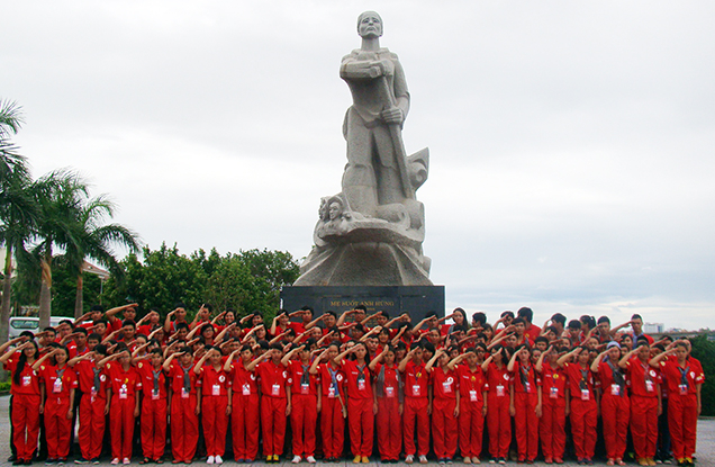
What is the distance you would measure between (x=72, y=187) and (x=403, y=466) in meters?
15.1

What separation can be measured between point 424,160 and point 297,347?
19.7 feet

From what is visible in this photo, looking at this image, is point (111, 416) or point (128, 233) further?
point (128, 233)

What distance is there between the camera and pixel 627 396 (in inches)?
290

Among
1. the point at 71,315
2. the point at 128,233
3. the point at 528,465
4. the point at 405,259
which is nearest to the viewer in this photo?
the point at 528,465

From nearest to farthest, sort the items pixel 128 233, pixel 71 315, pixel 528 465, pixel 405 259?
pixel 528 465 → pixel 405 259 → pixel 128 233 → pixel 71 315

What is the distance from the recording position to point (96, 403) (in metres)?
7.21

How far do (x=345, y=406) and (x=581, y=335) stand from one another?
363 centimetres

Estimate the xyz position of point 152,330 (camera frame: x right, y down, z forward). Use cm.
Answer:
(-277, 131, 865)

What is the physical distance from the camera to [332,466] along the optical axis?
22.7 feet

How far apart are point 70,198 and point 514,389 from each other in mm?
15525

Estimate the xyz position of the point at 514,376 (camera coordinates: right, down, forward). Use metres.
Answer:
(1.81, 1.65, 7.41)

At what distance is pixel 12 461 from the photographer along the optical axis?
7.16 metres

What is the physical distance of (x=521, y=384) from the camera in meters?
7.34

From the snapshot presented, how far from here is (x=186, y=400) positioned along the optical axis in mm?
7196

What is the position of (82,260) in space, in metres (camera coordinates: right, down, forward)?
(-8.09, 0.79, 18.84)

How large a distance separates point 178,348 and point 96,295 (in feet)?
119

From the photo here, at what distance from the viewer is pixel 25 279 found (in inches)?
718

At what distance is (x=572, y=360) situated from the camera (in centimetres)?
755

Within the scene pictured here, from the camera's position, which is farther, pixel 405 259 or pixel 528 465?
pixel 405 259

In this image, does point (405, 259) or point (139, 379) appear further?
point (405, 259)

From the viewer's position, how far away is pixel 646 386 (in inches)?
288

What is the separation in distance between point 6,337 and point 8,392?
99.7 inches
